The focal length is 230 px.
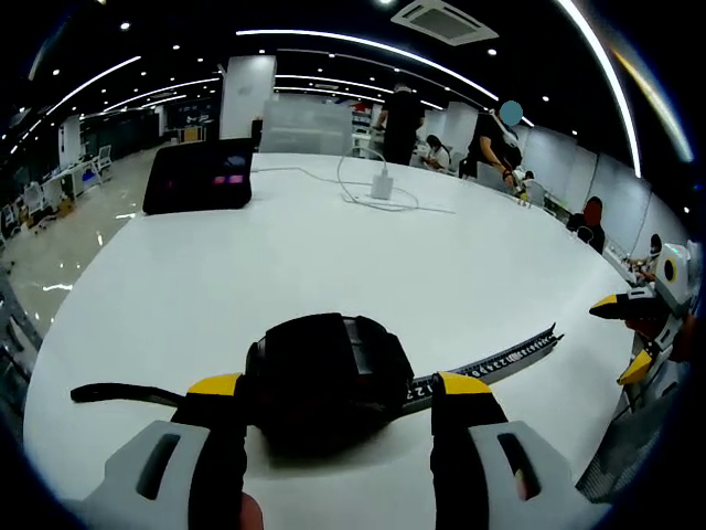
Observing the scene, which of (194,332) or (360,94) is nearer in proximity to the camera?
(194,332)

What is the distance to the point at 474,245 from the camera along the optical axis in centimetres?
41.6

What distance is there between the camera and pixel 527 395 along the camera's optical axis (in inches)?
6.05

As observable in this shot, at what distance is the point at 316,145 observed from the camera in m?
1.05

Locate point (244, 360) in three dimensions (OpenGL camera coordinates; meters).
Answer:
(-0.082, -0.074, -0.165)

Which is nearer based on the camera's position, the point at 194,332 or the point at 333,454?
the point at 333,454

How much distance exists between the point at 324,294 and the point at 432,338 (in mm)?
120

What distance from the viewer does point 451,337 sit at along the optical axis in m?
0.21

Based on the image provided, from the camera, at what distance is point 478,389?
0.08 metres

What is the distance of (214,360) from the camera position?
15.7 cm

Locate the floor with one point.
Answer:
(56, 253)

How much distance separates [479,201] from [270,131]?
0.98m

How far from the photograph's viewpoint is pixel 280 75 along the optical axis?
4.12m

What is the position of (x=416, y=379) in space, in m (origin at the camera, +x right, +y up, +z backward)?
(0.055, -0.088, -0.164)

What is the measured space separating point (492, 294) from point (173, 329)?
390mm

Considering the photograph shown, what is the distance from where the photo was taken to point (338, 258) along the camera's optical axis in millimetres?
303

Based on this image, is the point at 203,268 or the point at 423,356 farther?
the point at 203,268

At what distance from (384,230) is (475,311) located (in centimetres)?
20.8
